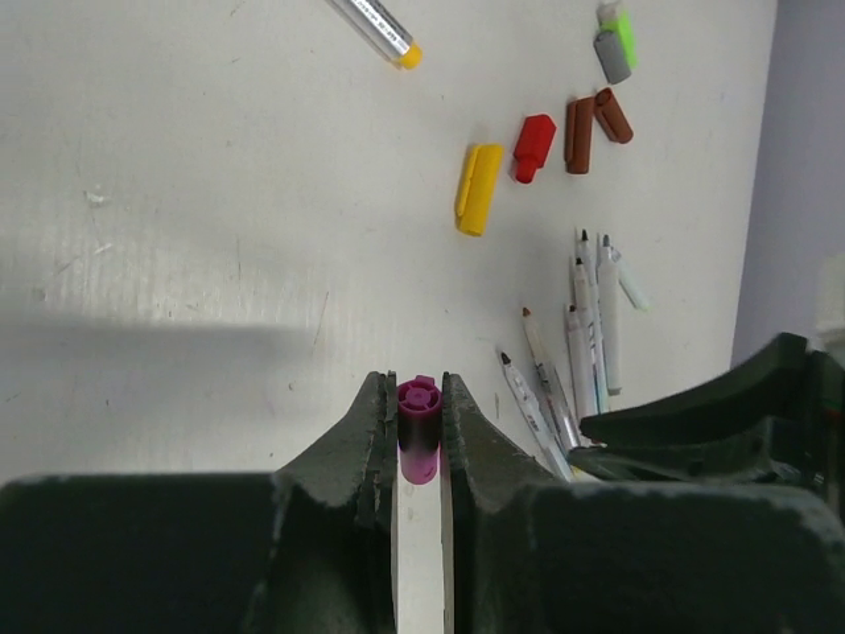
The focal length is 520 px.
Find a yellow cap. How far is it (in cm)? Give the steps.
Pixel: (485, 157)
Opposite edges: (466, 232), (488, 144)
Apparent span = sqrt((488 - 466)**2 + (232 - 144)**2) = 91 px
Physical span ~ 4.1 cm
Depth = focal length * physical span / apparent span = 520 * 4.1 / 91 = 23.4 cm
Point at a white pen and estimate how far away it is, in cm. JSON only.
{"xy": [530, 406], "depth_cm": 29.3}
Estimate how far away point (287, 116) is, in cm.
16.6
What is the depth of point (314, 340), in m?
0.184
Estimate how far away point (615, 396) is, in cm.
38.2
